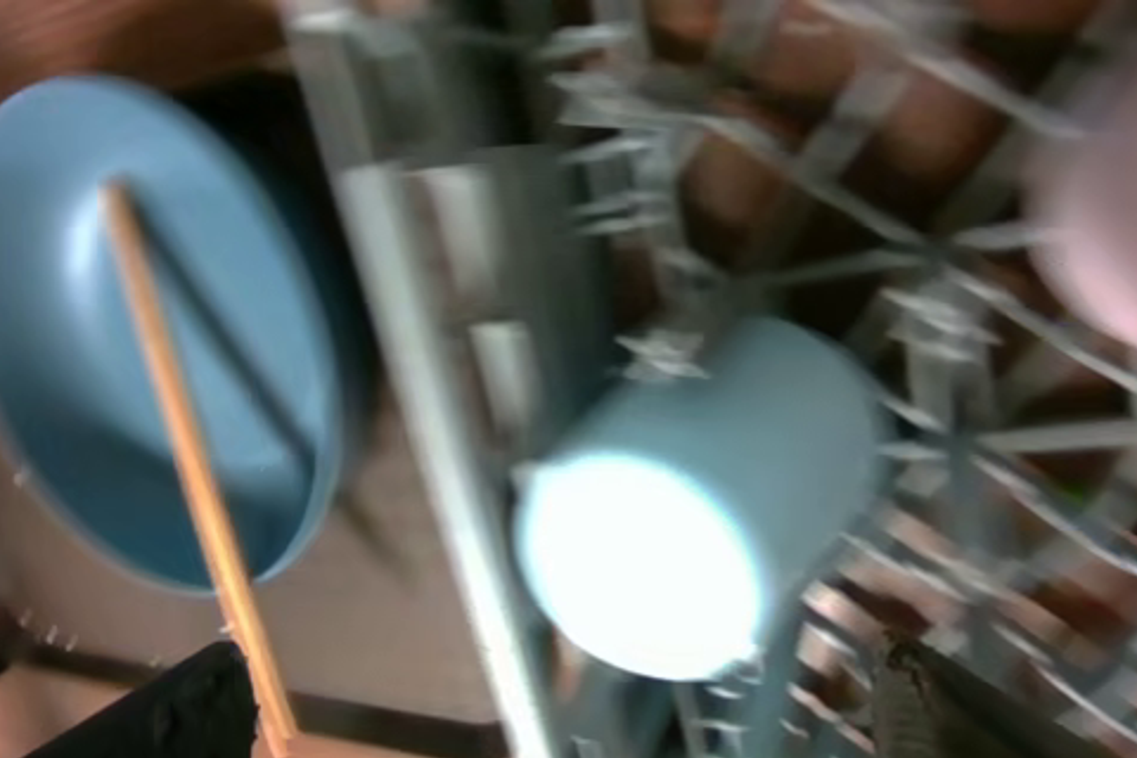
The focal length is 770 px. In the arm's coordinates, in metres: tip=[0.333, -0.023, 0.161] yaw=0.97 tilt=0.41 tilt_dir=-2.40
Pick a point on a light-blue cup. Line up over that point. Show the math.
Light-blue cup: at (697, 496)
Where the gripper would land: (675, 504)
Error right in the image ≈ 0.004 m
Error up in the image ≈ 0.001 m
Image right, in the arm's axes = (cos(yaw), sin(yaw)) = (cos(0.97), sin(0.97)) = (0.565, 0.825)
Image up, in the arm's axes = (-sin(yaw), cos(yaw)) = (-0.825, 0.565)
Move = error right × image right + error up × image up = 0.004 × (0.565, 0.825) + 0.001 × (-0.825, 0.565) = (0.001, 0.004) m
Target = tip + move = (0.333, -0.023) + (0.001, 0.004) = (0.334, -0.019) m
Length of the move = √(0.001² + 0.004²) = 0.004 m
Lined up already (within 0.02 m)? 0.004 < 0.02, so yes
